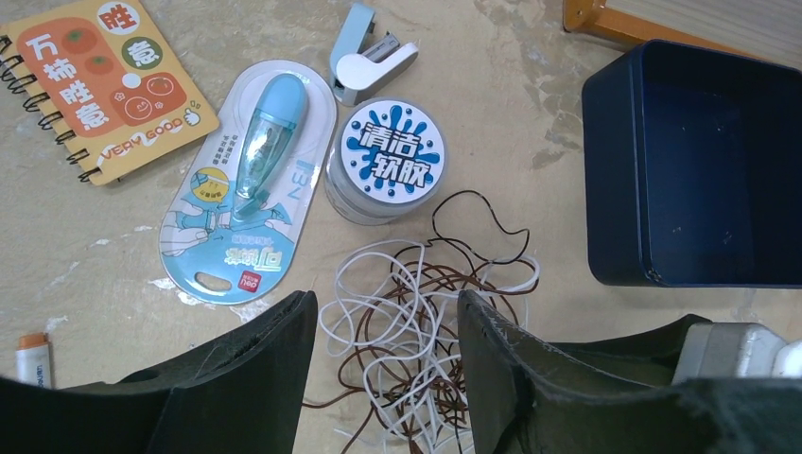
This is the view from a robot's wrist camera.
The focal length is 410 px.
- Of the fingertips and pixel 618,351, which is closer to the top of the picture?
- the fingertips
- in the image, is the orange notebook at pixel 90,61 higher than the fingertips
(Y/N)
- Y
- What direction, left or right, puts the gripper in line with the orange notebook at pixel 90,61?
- left
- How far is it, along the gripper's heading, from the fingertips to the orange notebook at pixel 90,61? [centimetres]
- 15.5 cm
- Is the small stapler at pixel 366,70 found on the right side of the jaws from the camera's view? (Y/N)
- N
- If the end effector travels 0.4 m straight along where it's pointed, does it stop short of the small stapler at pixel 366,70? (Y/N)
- N
